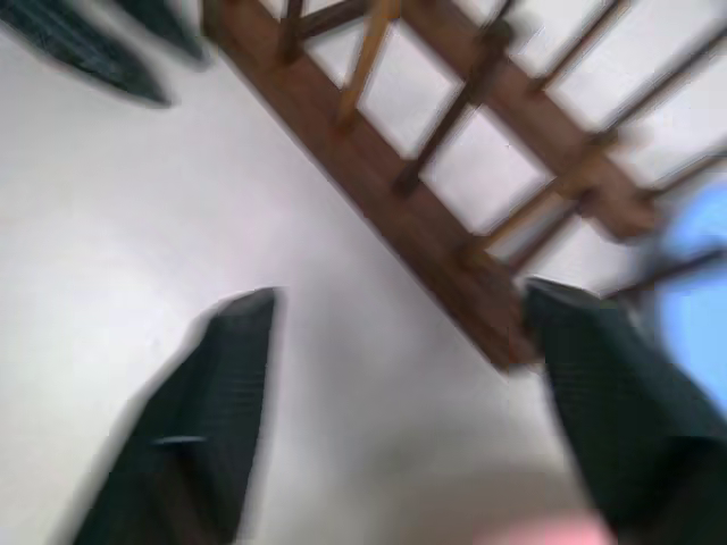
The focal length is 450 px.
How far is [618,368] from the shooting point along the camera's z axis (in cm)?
6.9

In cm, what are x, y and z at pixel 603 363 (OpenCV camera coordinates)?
(4.0, 1.5, 7.2)

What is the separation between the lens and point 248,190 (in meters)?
0.19

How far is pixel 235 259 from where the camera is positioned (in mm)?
177

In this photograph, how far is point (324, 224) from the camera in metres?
0.20

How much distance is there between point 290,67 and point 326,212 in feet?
0.21

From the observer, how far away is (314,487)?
155mm

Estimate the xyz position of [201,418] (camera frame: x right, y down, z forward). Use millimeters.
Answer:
(-22, 20, 62)

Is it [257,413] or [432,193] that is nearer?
[257,413]

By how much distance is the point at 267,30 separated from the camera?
0.649 feet

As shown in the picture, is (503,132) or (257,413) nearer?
(257,413)

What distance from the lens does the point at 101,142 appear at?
17.9cm

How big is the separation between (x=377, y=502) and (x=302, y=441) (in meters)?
0.04

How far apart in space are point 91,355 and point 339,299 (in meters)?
0.09

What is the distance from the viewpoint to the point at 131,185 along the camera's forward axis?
0.18 m

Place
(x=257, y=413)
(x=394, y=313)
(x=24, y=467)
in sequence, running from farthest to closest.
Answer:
(x=394, y=313) → (x=24, y=467) → (x=257, y=413)

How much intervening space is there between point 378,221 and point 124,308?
104 mm
